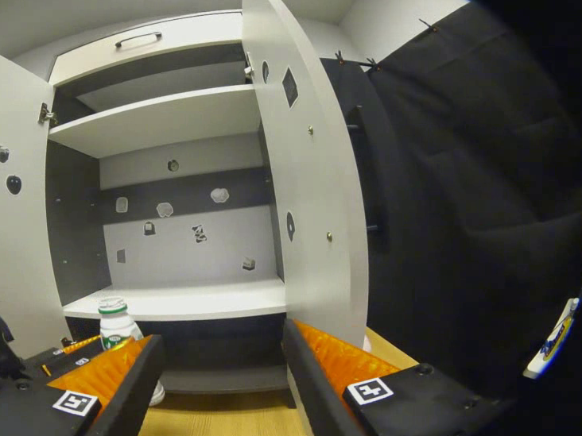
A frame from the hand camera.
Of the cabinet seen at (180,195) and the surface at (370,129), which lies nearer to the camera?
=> Pretty sure it's the cabinet seen at (180,195).
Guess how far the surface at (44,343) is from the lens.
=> Roughly 23.2 cm from the viewpoint.
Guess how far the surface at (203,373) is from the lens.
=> 40.9 cm, roughly.
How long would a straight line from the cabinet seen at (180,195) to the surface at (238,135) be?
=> Somewhere around 23.8 cm.
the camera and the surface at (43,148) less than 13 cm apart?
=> no
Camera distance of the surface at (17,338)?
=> It's about 16.8 cm away.
